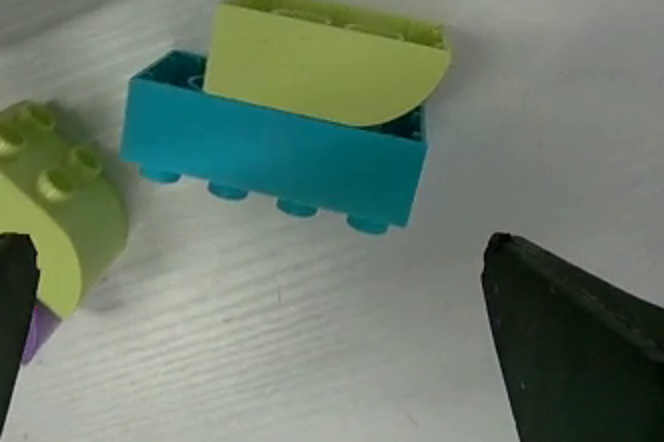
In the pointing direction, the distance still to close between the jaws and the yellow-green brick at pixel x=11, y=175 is 0.029 metres.
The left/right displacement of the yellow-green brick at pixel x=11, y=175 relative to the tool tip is 0.056 metres to the left.
